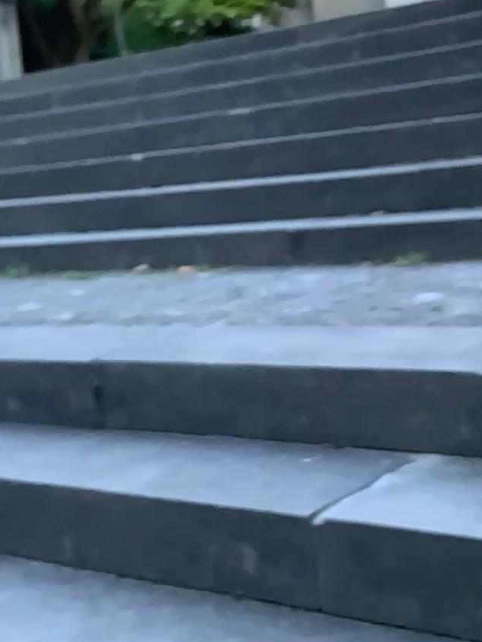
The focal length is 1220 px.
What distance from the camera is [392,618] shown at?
1.76m

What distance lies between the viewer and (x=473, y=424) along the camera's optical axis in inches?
79.1

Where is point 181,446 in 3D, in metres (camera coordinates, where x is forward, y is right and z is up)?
(2.33, -0.11, -0.23)

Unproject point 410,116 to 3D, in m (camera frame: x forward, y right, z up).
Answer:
(4.79, 0.67, 0.81)

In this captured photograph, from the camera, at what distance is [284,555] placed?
6.21 feet

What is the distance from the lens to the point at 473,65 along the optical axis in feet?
15.8

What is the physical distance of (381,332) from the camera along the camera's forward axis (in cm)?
245

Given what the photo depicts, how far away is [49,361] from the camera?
8.78 feet

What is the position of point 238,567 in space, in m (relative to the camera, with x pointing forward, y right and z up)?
(1.95, 0.00, -0.38)

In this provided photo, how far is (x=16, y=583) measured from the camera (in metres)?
2.14

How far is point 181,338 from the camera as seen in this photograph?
2651mm

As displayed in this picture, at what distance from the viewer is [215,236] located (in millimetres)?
4561
